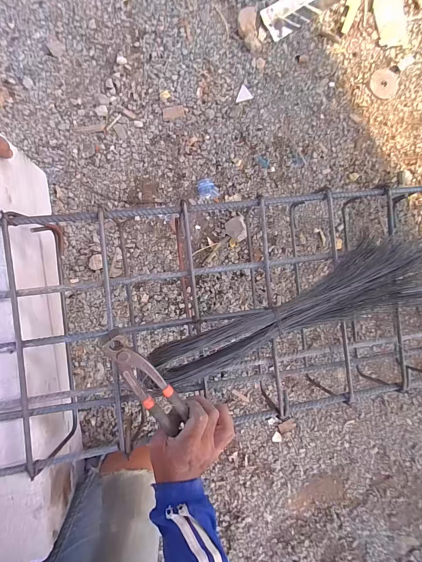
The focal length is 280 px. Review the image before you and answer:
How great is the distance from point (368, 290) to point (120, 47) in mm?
708

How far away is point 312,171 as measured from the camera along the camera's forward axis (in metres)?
0.679

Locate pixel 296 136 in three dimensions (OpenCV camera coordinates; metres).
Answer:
(0.205, -0.349, 0.677)

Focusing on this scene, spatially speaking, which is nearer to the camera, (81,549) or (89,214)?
(81,549)

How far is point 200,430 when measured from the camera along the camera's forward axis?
0.358 metres

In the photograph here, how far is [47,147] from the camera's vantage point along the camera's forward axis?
1.929 feet

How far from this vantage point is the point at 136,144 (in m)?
0.617

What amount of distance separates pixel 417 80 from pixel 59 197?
0.918 metres

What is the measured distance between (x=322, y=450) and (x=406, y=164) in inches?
29.02

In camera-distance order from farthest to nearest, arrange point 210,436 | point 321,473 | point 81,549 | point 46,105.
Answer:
point 321,473 → point 46,105 → point 81,549 → point 210,436

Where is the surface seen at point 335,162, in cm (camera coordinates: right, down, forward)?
(30.5, -28.9, 68.8)

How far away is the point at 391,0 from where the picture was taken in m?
0.707

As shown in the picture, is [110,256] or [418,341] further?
[418,341]

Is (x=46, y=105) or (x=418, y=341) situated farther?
(x=418, y=341)

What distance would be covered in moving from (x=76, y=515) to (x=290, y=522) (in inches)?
18.64

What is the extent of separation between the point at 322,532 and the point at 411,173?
89.6 cm

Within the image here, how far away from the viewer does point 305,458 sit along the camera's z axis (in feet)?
2.135

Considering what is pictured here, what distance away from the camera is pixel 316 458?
25.83 inches

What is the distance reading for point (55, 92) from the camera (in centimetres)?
59.2

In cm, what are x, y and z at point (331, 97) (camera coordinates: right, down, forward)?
(29.5, -45.0, 68.8)

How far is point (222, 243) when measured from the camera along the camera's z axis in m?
0.639

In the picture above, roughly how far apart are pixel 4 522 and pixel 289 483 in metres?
0.545

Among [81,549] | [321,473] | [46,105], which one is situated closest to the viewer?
[81,549]
